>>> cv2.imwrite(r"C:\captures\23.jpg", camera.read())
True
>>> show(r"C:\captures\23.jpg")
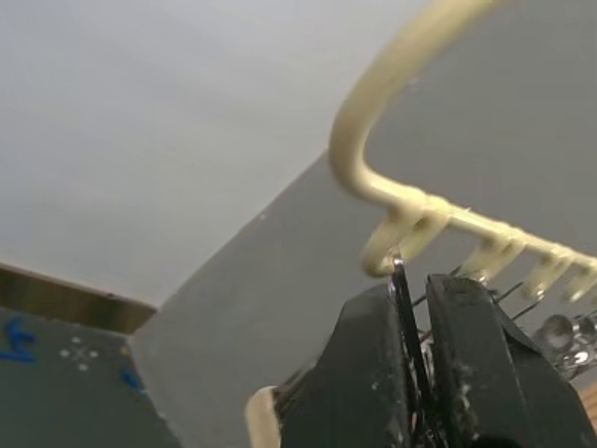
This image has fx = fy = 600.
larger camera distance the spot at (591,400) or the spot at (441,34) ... spot at (591,400)
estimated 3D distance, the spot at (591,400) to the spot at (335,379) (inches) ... 20
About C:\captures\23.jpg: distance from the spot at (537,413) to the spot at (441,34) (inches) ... 2
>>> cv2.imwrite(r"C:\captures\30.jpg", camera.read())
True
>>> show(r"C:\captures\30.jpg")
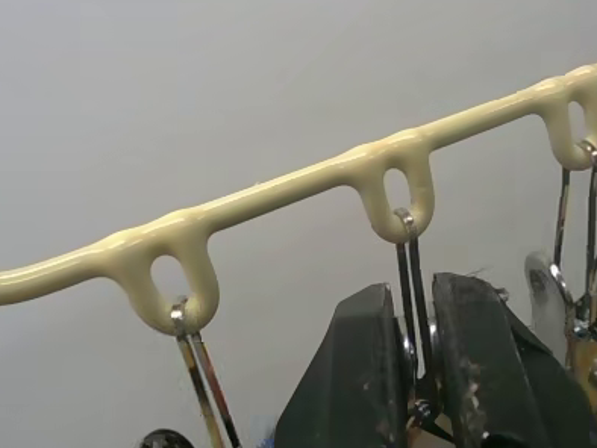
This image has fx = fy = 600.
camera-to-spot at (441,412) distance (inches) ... 4
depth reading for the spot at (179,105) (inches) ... 27
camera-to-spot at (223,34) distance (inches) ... 27
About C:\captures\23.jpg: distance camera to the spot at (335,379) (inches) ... 3
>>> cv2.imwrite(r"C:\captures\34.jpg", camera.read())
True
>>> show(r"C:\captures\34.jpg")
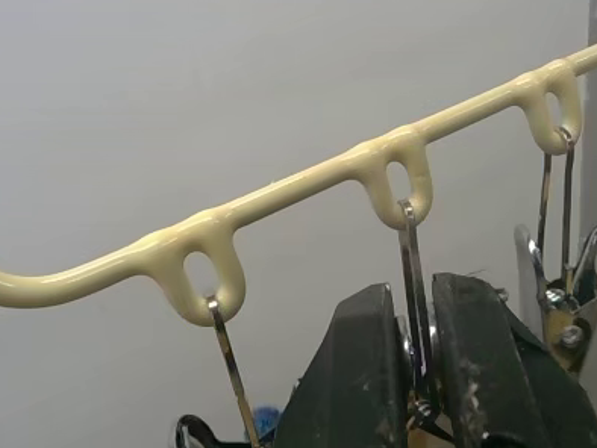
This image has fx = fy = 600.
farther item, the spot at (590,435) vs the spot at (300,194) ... spot at (300,194)
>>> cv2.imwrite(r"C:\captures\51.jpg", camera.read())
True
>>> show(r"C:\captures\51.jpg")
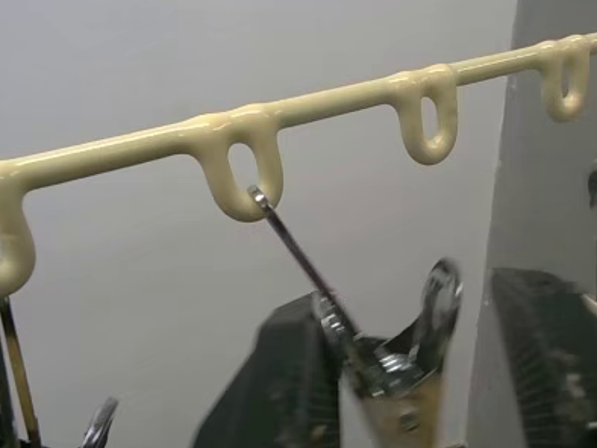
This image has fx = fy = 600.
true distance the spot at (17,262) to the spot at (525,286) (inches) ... 4
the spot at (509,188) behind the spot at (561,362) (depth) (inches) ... 30
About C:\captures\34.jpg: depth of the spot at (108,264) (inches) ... 4
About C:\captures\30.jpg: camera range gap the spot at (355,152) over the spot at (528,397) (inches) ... 2
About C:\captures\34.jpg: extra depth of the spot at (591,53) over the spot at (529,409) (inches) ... 3
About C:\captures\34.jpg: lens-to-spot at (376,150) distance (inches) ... 4
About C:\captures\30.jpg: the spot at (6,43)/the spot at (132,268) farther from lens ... spot at (6,43)
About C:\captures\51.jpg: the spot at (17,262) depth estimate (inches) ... 5
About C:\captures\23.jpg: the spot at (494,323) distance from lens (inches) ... 3
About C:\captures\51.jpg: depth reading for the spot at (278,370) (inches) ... 3
